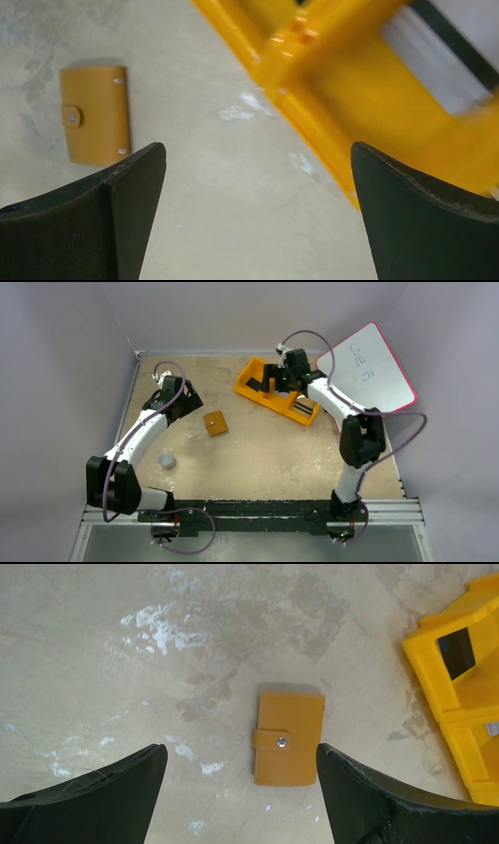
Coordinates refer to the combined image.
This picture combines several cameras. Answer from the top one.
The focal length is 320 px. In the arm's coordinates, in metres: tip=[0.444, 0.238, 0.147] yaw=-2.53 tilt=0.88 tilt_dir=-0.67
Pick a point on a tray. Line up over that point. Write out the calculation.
Tray: at (326, 80)
Going straight down, the gripper lands at: (300, 127)
Gap right in the image ≈ 0.012 m
Gap up in the image ≈ 0.035 m
Image right, in the arm's axes = (cos(yaw), sin(yaw)) = (cos(-2.53), sin(-2.53)) = (-0.819, -0.574)
Image up, in the arm's axes = (-sin(yaw), cos(yaw)) = (0.574, -0.819)
Move = gap right × image right + gap up × image up = 0.012 × (-0.819, -0.574) + 0.035 × (0.574, -0.819) = (0.010, -0.036) m
New position = tip + move = (0.444, 0.238) + (0.010, -0.036) = (0.454, 0.202) m
Distance to move = √(0.010² + (-0.036)²) = 0.037 m
Already lined up (within 0.02 m)? 0.037 ≥ 0.02, so no
